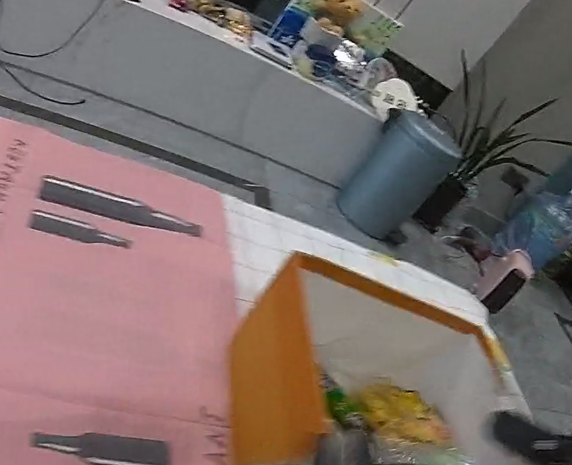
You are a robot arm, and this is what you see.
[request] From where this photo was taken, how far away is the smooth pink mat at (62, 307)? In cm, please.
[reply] approx. 37.3 cm
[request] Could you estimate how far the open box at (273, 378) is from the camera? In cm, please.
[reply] approx. 33.1 cm
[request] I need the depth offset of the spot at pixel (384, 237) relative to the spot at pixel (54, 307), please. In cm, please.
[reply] approx. 135.6 cm
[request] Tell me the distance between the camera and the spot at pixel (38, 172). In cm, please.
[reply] approx. 46.9 cm
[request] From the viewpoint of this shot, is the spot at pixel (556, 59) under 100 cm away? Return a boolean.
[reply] false
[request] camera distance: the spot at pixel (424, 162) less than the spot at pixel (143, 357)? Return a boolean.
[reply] false
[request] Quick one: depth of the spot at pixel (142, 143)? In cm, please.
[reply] approx. 138.8 cm
